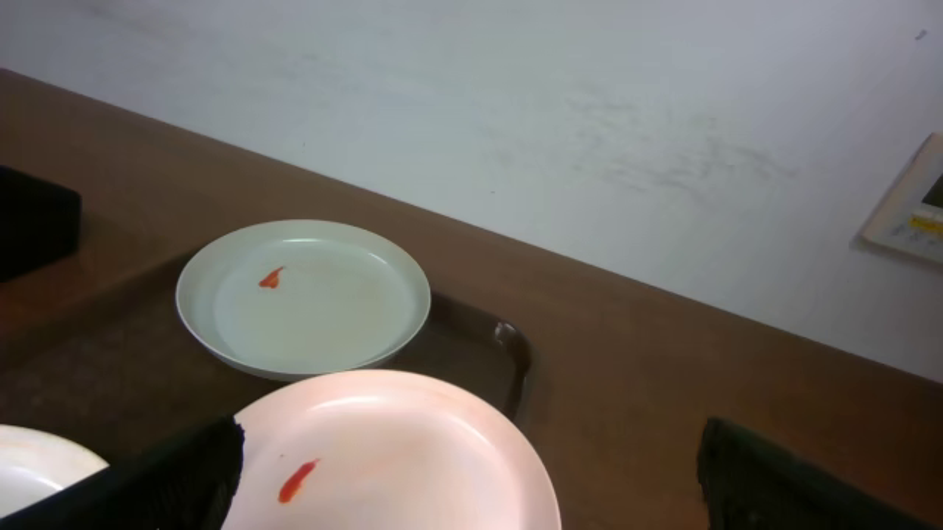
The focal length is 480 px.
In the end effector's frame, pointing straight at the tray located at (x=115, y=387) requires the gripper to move down.
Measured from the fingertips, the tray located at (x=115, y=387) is 28.9 centimetres away.
